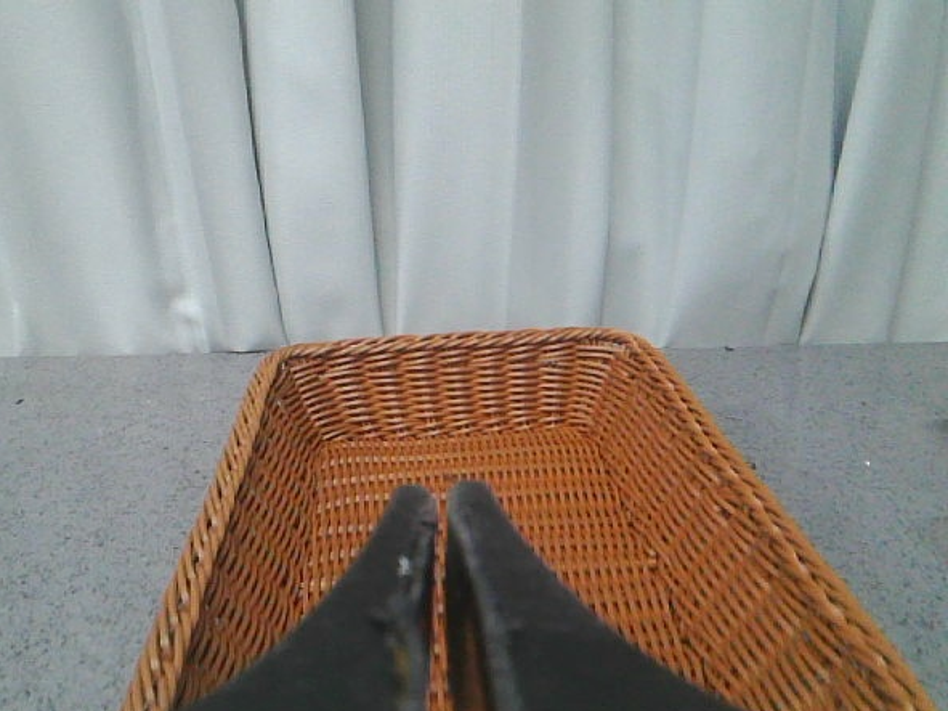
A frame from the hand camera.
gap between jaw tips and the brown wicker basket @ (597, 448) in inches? roughly 14.9 inches
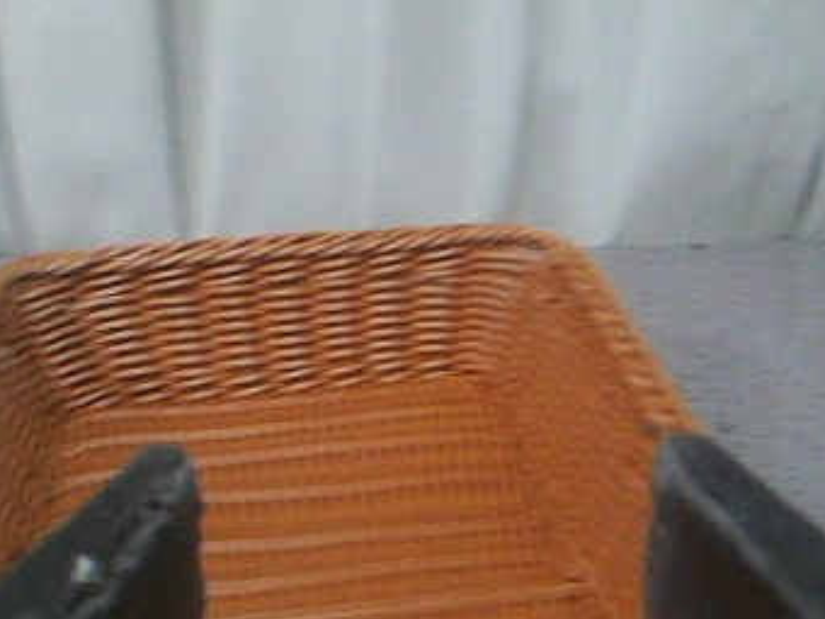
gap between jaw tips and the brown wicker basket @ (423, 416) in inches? roughly 14.2 inches
